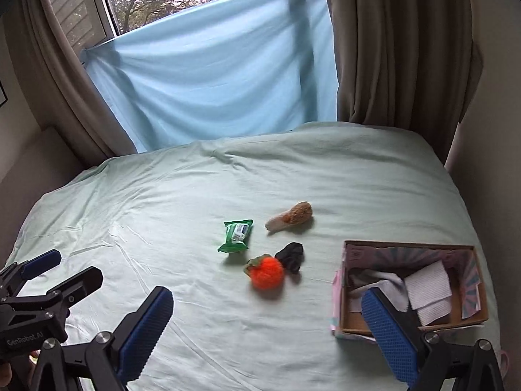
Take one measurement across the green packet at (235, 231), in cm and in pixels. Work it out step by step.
True span ~ 8.1 cm
Opposite edges: (232, 252), (238, 220)
Span in the image = sqrt((238 - 232)**2 + (252 - 220)**2) = 33 px
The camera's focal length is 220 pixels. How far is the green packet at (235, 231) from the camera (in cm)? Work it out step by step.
Distance = focal length * true span / span in the image = 220 * 8.1 / 33 = 54.0 cm
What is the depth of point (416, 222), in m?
0.470
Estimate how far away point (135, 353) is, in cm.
6.7
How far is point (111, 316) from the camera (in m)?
0.475
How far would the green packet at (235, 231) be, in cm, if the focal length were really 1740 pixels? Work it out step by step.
Distance = focal length * true span / span in the image = 1740 * 8.1 / 33 = 427.1 cm
